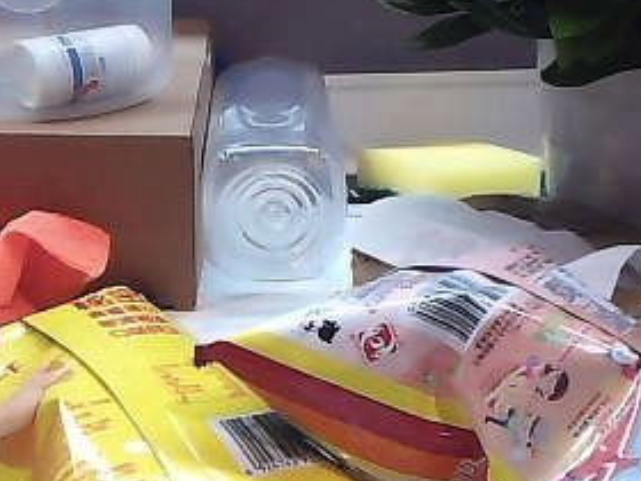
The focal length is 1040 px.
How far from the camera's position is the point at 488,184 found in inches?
23.32

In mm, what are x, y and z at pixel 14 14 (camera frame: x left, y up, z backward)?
(136, 100, -466)

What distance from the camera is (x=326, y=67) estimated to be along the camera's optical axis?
28.00 inches

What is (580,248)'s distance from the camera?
410 mm

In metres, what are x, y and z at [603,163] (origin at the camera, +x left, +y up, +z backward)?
(-0.121, 0.032, -0.457)

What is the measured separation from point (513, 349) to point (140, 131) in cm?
24.4

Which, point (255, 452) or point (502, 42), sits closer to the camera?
point (255, 452)

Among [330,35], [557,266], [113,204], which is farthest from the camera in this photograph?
[330,35]

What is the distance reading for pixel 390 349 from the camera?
11.76 inches

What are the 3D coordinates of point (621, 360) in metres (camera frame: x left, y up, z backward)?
(-0.084, -0.034, -0.295)

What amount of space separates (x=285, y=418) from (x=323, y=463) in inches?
0.71

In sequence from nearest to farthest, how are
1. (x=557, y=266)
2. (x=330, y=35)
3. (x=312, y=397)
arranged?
(x=312, y=397) → (x=557, y=266) → (x=330, y=35)

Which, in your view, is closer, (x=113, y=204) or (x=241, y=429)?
(x=241, y=429)

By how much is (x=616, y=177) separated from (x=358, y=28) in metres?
0.289

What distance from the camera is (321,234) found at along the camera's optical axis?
525 millimetres

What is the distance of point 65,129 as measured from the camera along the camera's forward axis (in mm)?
481

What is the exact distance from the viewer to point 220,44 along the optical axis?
2.331 ft

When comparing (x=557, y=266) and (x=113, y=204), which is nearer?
(x=557, y=266)

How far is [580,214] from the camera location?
18.12 inches

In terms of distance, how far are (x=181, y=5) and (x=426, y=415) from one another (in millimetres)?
469

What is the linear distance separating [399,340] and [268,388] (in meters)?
0.041

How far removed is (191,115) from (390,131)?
0.702 ft

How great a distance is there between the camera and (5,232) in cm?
45.5
